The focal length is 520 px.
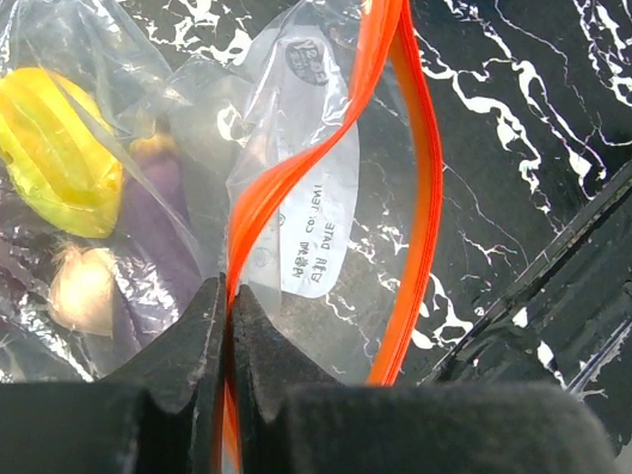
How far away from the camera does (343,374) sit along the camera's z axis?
1.076 ft

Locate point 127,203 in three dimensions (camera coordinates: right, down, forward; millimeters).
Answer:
(-94, -17, 247)

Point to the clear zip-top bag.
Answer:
(97, 81)

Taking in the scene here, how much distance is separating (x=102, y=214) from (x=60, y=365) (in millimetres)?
87

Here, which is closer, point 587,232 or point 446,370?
point 446,370

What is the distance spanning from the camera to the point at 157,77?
30.0cm

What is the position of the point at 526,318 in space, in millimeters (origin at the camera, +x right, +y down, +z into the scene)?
(140, 55, 376)

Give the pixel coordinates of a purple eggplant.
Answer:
[154,219]

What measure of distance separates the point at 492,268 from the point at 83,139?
10.81 inches

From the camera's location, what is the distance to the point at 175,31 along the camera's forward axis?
0.314 metres

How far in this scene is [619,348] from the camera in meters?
0.394

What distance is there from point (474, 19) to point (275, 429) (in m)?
0.401

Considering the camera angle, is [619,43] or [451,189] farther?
[619,43]

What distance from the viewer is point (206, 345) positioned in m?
0.094

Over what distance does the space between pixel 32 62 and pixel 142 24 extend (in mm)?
72

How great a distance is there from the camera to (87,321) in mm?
251

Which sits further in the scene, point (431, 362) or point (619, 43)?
point (619, 43)

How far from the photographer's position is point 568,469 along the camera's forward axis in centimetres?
3.3

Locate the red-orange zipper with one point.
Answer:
(428, 151)

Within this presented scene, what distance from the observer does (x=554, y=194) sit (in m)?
0.392
